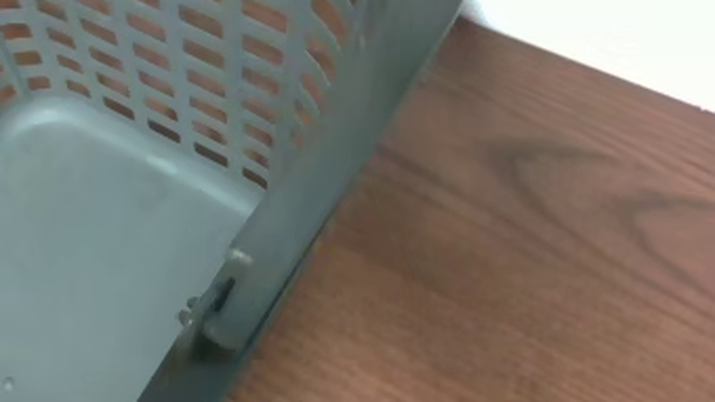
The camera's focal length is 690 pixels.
Q1. camera to the spot at <192, 22> distance pls
A1. Close to 33.2 centimetres.

Q2. Would the spot at <356, 222> be more than 100 centimetres from the camera in this shot?
A2. Nope

Q3. Straight-line distance, the spot at <356, 222> to the spot at <192, 22>?
A3. Straight line: 18.9 centimetres.

Q4. how far away is the spot at <581, 236> from the spot at <575, 70>
A4. 13.3 centimetres or so.

Q5. The spot at <575, 70> further away than the spot at <312, 344>?
A5. Yep

Q6. What is the distance between the camera and the spot at <581, 236>?
A6. The depth is 48.4 centimetres.

Q7. From this vantage point, how far off is the spot at <45, 173>?
A7. That's 43.5 centimetres.

